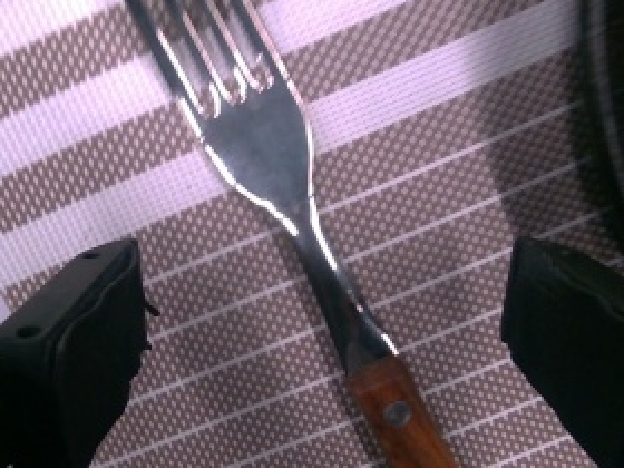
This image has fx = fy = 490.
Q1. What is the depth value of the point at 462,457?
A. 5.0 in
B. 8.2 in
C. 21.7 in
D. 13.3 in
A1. A.

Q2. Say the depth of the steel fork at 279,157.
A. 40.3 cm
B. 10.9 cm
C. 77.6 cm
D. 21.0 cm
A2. B.

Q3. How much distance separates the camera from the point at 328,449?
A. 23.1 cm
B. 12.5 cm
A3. B.

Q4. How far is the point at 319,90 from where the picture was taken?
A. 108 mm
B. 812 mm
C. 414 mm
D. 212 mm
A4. A.

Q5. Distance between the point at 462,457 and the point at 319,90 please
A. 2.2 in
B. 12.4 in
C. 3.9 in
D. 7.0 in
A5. C.

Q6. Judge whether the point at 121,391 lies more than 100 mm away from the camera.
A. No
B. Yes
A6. A.

